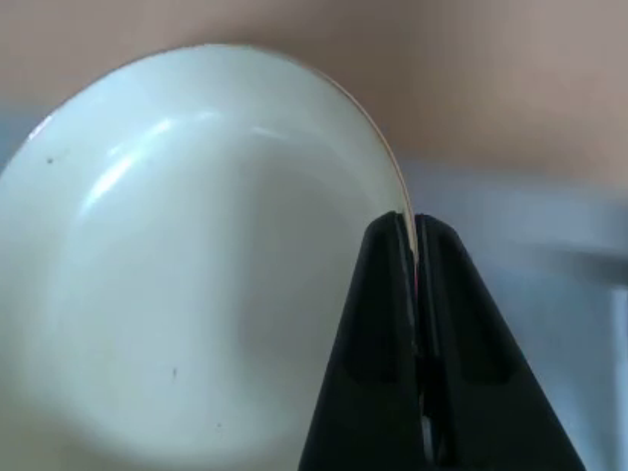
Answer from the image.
Give me the range from the camera to the small bowl at (177, 276).
[a] 7.0 inches
[b] 10.3 inches
[c] 4.7 inches
[d] 3.2 inches
Answer:
a
What's the spatial distance between pixel (304, 142) and the small bowl at (177, 276)?
[a] 2.5 inches
[b] 9.2 inches
[c] 4.8 inches
Answer:
a
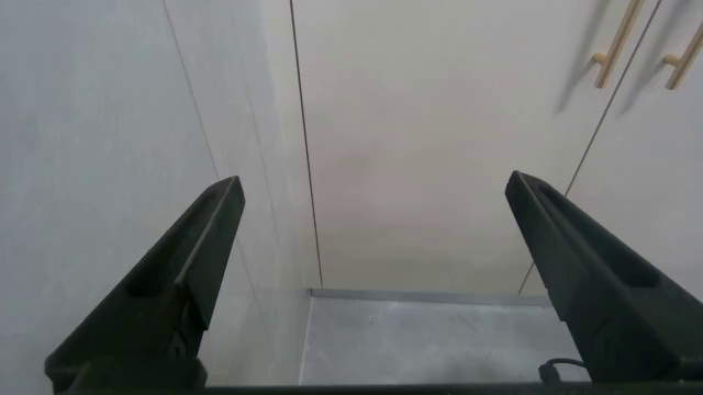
Give me the range from the camera to the grey floor at (417, 340).
[a] 69.0 inches
[b] 29.5 inches
[c] 105.6 inches
[d] 45.1 inches
Answer:
b
What's the spatial distance between pixel (609, 86) and the grey floor at (417, 340)?
[a] 94.3 inches
[b] 45.7 inches
[c] 22.2 inches
[d] 10.8 inches
Answer:
c
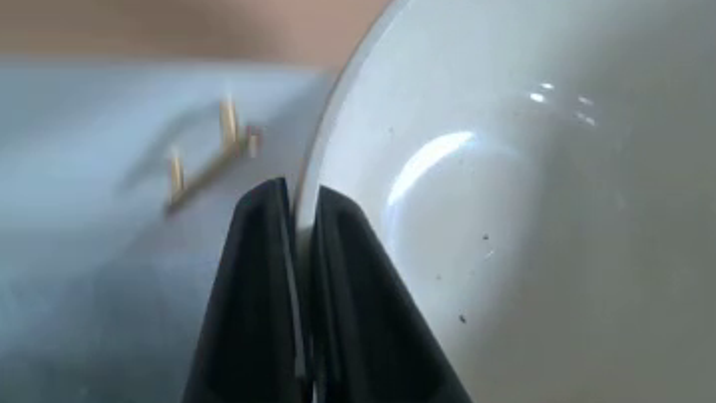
Give me the range from the camera to the large bowl at (611, 230).
[a] 7.2 inches
[b] 12.9 inches
Answer:
a
What's the spatial distance between pixel (505, 220) and the large bowl at (611, 230)?
[a] 0.7 inches
[b] 1.1 inches
[c] 1.8 inches
Answer:
b
